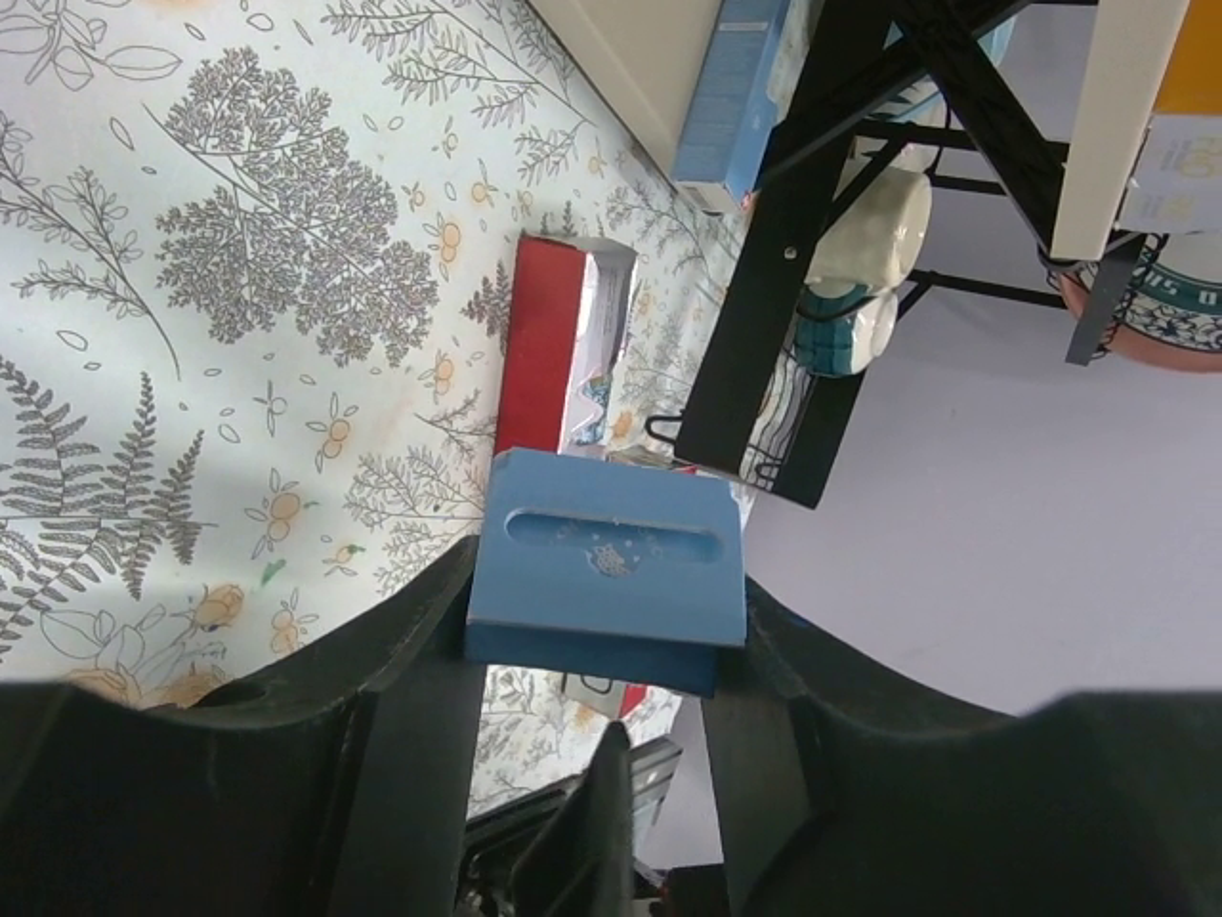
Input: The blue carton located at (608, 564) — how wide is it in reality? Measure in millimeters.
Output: About 39 mm, judging by the image.
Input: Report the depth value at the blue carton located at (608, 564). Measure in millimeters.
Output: It's 109 mm away.
